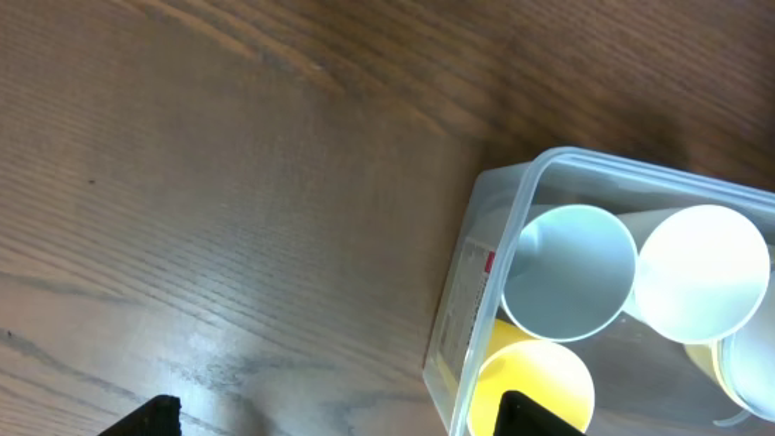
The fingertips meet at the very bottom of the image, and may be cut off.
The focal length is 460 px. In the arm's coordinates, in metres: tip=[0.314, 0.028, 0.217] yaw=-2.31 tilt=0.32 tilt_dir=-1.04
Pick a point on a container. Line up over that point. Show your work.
Container: at (665, 422)
Spot straight below the gripper: (297, 252)
Gap right in the picture ~ 0.300 m
Gap up in the picture ~ -0.142 m
Picture right, in the arm's axes = (cos(yaw), sin(yaw)) = (cos(-2.31), sin(-2.31)) = (-0.674, -0.739)
Picture up, in the arm's axes = (-sin(yaw), cos(yaw)) = (0.739, -0.674)
Move = gap right * picture right + gap up * picture up = 0.300 * (-0.674, -0.739) + (-0.142) * (0.739, -0.674) = (-0.307, -0.126) m
Goal = tip + move = (0.314, 0.028) + (-0.307, -0.126) = (0.007, -0.098) m
Distance to move = sqrt((-0.307)**2 + (-0.126)**2) = 0.332 m
Lined up to begin with (within 0.02 m)? 0.332 >= 0.02, so no
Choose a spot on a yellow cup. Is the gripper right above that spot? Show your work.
Yellow cup: at (530, 366)
Spot straight below the gripper: (297, 252)
Gap right in the picture ~ 0.141 m
Gap up in the picture ~ -0.061 m
Picture right, in the arm's axes = (cos(yaw), sin(yaw)) = (cos(-2.31), sin(-2.31)) = (-0.674, -0.739)
Picture up, in the arm's axes = (-sin(yaw), cos(yaw)) = (0.739, -0.674)
Move = gap right * picture right + gap up * picture up = 0.141 * (-0.674, -0.739) + (-0.061) * (0.739, -0.674) = (-0.140, -0.063) m
Goal = tip + move = (0.314, 0.028) + (-0.140, -0.063) = (0.174, -0.035) m
Distance to move = sqrt((-0.140)**2 + (-0.063)**2) = 0.154 m
Lined up (within 0.02 m)? 0.154 >= 0.02, so no
